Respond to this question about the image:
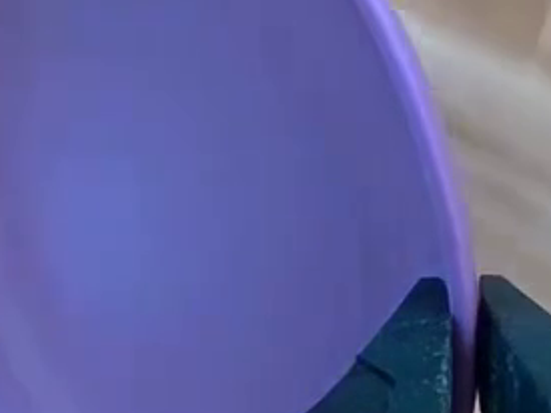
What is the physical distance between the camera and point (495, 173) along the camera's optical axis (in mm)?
287

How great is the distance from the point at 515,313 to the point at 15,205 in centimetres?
14.3

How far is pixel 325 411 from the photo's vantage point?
0.063m

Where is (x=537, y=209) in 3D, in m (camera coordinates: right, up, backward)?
(0.120, -0.001, -0.283)

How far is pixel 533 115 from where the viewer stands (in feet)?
0.926

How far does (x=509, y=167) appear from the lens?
28.5cm

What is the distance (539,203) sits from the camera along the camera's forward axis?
282mm

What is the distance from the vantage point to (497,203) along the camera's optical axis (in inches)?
11.30

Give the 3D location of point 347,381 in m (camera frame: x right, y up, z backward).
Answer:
(0.008, -0.019, -0.069)

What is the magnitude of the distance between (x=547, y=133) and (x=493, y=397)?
22.9 cm

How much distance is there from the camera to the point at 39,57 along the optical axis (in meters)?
0.170

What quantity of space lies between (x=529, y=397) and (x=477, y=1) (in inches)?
10.16

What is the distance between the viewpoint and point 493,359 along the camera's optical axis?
8.1 centimetres

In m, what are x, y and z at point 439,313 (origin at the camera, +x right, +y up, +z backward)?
(0.022, -0.015, -0.086)

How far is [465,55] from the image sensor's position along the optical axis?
0.950 feet
